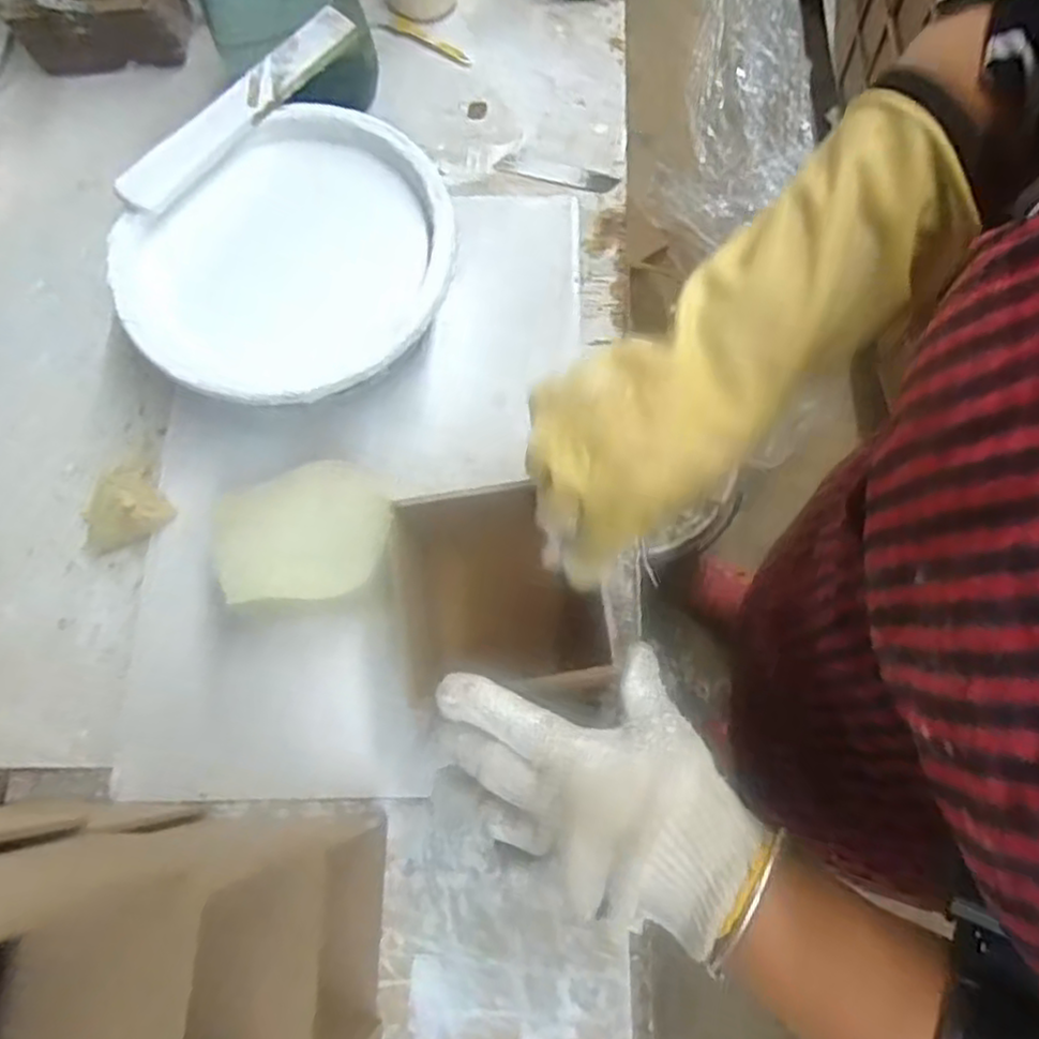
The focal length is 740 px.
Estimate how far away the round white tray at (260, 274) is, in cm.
49.9
